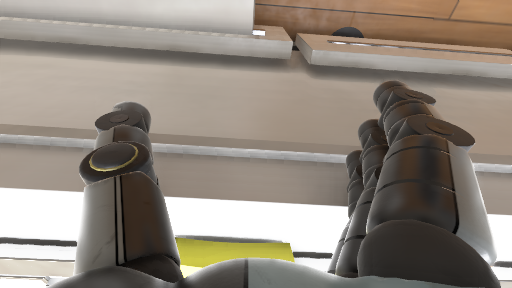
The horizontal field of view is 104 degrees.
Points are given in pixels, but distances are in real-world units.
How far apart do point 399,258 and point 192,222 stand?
18.1cm

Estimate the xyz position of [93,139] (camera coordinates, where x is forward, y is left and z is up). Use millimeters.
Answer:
(211, 169, 5)

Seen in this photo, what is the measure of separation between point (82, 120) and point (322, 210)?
383mm

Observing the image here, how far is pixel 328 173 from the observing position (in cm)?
20.7

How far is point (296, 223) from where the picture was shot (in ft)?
0.622

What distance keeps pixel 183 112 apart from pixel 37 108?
244 millimetres

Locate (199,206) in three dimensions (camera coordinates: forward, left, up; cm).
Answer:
(17.7, 4.9, -5.4)

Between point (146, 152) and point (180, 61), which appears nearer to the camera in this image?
point (146, 152)

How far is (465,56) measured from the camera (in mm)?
629

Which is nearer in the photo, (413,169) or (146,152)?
(413,169)

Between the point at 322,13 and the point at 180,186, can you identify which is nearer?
the point at 180,186

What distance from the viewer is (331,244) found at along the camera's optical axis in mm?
211

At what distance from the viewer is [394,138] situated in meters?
0.096

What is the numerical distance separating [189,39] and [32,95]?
37.2 cm

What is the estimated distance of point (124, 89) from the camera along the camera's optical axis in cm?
43.6

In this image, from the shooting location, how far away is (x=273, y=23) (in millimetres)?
889

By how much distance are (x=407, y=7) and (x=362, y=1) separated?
0.635ft

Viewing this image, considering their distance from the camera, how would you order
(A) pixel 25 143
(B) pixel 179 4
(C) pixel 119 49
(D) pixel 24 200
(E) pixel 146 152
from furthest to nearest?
(C) pixel 119 49, (B) pixel 179 4, (A) pixel 25 143, (D) pixel 24 200, (E) pixel 146 152

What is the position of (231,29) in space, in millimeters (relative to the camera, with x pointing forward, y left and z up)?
(615, 74, 346)

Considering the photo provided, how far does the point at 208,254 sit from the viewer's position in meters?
0.193

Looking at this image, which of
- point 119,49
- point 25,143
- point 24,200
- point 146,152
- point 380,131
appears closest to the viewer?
point 146,152

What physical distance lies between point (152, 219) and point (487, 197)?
0.941ft

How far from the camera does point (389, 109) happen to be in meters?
0.113
